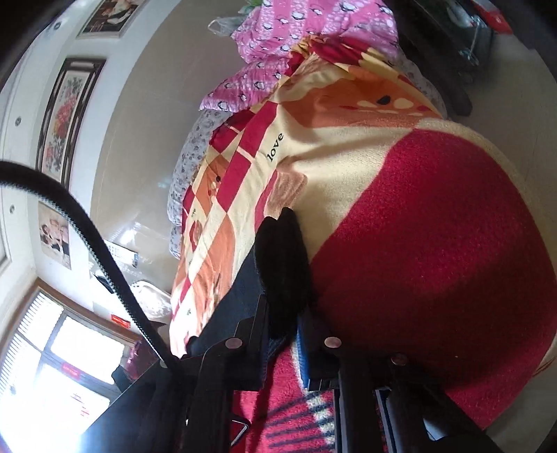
How far from the camera would you say the spot at pixel column 420, row 363 is (millimeters)? Just the number.
60
how far away is the pants near column 282, row 265 from the spot at pixel column 342, row 203
(Unit: millimeters) Just the number.
51
Give me the depth of the spot at pixel column 342, row 203. (Unit: millimeters) Just the number.
122
Tell me the distance from the camera to the pants near column 282, row 265. (Unit: millimeters) Just the number.
127
What's the distance from my viewpoint to the spot at pixel column 236, row 266 (millimeters)? Just the number.
325
